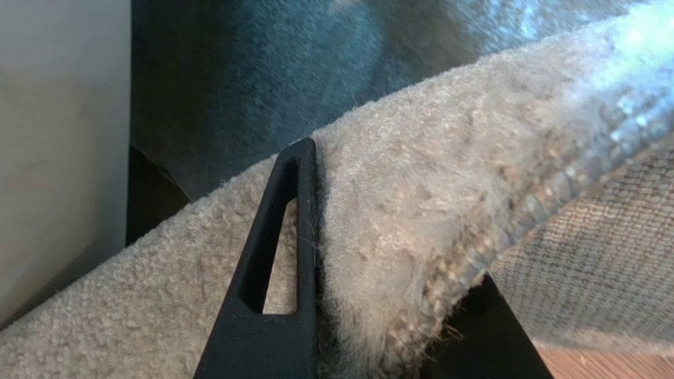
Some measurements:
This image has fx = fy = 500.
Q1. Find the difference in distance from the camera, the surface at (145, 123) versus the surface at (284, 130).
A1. Around 4.8 inches.

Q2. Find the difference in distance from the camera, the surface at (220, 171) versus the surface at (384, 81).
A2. Around 6.4 inches.

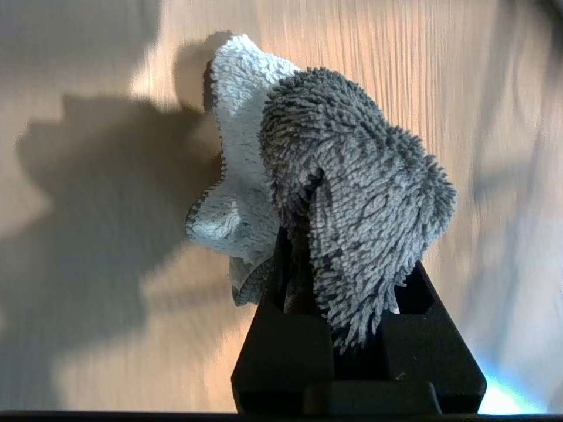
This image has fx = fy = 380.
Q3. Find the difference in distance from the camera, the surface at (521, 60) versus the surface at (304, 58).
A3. Around 3.2 inches.

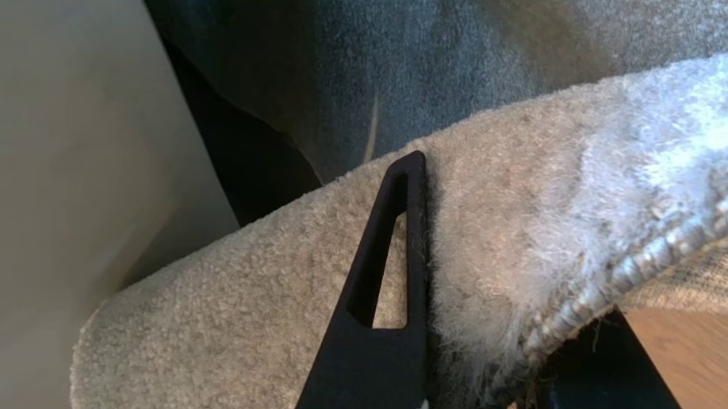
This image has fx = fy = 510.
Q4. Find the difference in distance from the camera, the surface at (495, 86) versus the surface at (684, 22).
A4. Around 3.9 inches.

